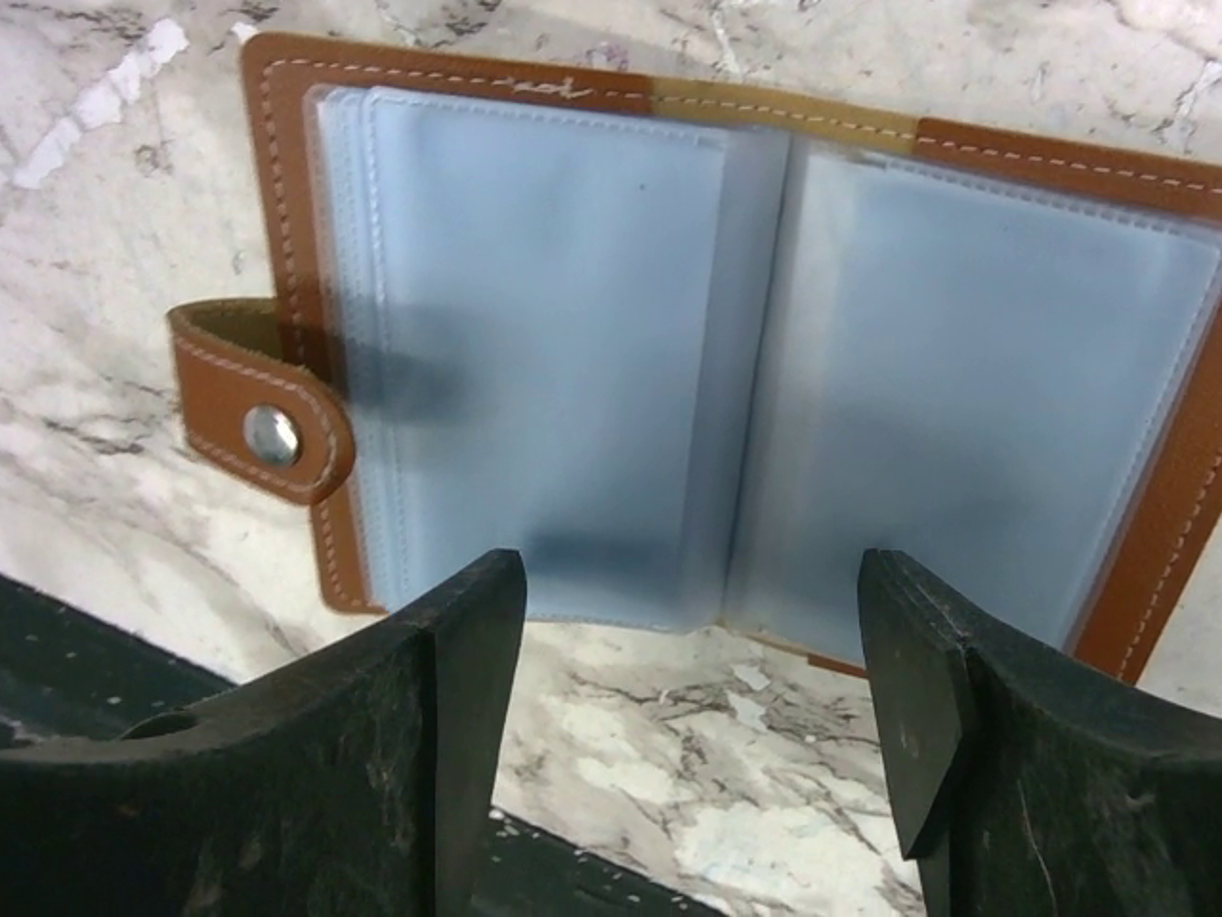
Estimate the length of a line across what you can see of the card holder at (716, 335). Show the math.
Real size ≈ 10.1 cm
Edge pixels: (724, 625), (785, 94)
Size in pixels = √((785 - 724)² + (625 - 94)²) = 534 px
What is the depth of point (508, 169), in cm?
12.5
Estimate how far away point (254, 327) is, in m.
0.14
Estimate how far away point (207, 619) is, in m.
0.23
